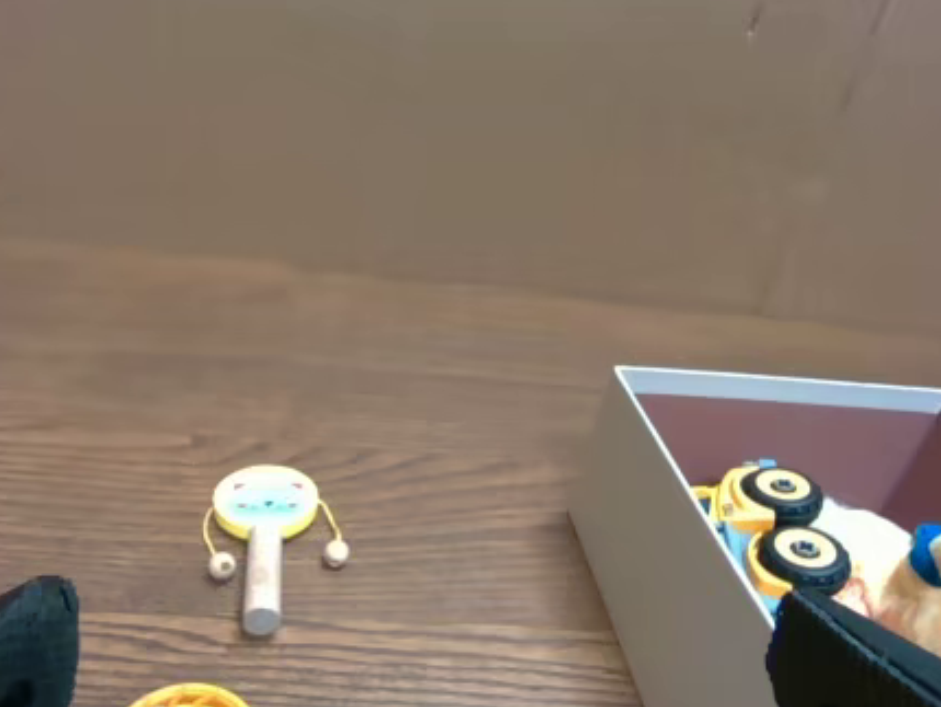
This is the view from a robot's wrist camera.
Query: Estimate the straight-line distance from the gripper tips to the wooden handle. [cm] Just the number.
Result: 23.3
